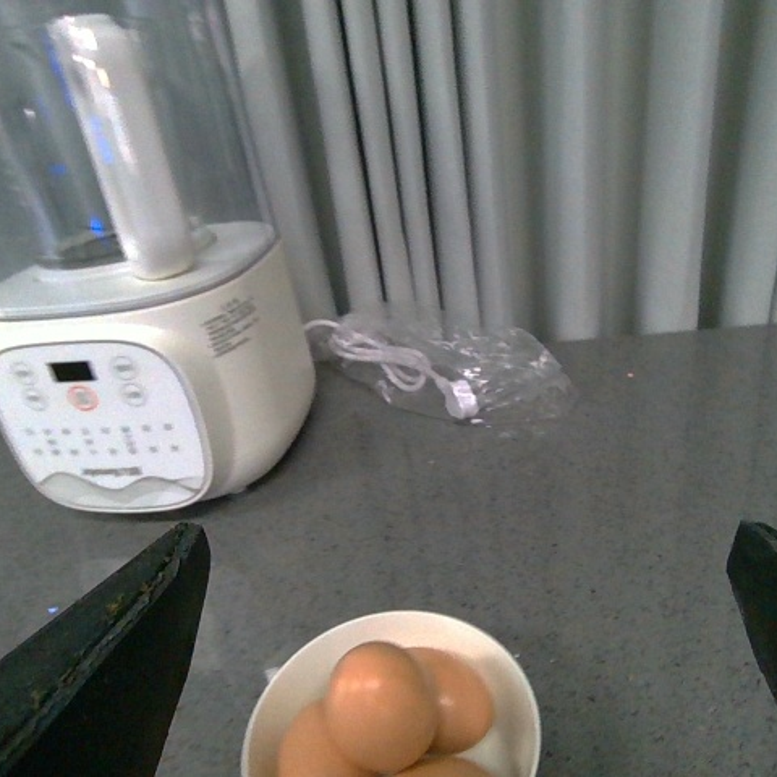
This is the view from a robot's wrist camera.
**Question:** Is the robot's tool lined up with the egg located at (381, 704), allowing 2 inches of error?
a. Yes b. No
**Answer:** b

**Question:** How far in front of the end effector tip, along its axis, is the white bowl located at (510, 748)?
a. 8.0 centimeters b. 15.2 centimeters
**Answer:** a

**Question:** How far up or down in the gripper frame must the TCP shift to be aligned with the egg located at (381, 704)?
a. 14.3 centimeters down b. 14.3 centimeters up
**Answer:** a

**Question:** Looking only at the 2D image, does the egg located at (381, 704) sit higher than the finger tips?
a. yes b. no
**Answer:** b

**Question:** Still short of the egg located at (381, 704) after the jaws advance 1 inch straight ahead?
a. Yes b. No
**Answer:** a

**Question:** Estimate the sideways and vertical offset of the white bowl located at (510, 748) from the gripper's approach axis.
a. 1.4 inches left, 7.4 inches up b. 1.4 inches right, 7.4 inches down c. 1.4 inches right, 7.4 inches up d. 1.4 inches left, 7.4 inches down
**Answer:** b

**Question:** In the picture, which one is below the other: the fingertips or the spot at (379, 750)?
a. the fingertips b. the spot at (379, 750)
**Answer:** b

